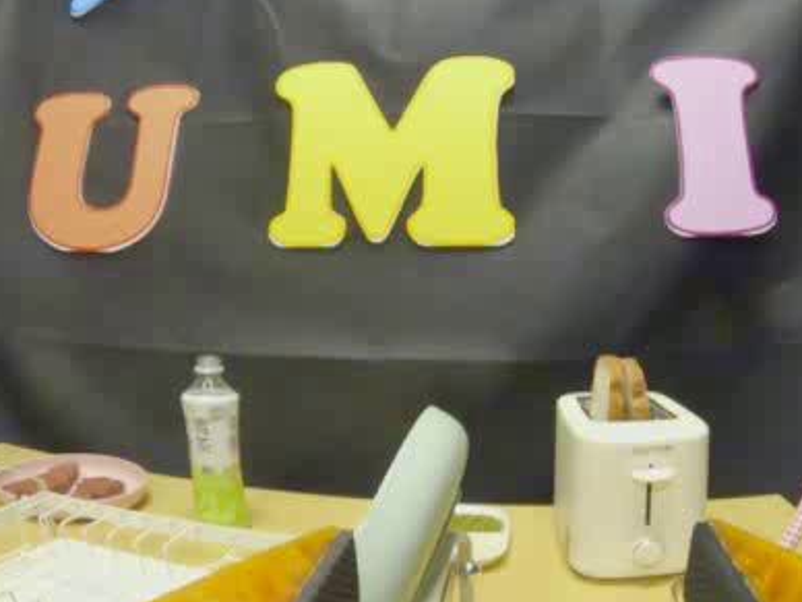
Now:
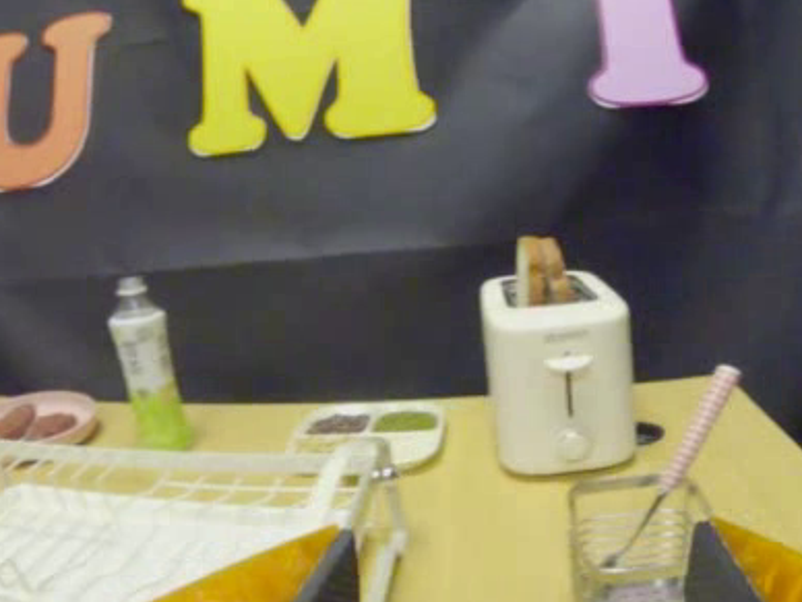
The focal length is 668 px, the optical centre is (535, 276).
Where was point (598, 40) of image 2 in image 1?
[676, 168]
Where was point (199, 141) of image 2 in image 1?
[278, 232]
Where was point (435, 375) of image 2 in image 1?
[492, 485]
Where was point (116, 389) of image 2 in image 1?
[177, 464]
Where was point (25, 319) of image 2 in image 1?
[77, 382]
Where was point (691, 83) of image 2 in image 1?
[761, 216]
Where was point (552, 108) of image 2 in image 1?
[629, 233]
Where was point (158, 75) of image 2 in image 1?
[242, 159]
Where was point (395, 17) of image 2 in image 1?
[483, 130]
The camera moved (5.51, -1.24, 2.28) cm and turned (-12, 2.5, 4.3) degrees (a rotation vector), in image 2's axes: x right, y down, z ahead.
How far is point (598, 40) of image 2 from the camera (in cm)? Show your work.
Same point in image 1: (676, 168)
Lens distortion: too large to triangulate
Estimated depth ≈ 86.2 cm
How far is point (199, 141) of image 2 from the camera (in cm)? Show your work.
Same point in image 1: (278, 232)
Lens distortion: too large to triangulate
Estimated depth ≈ 81.2 cm
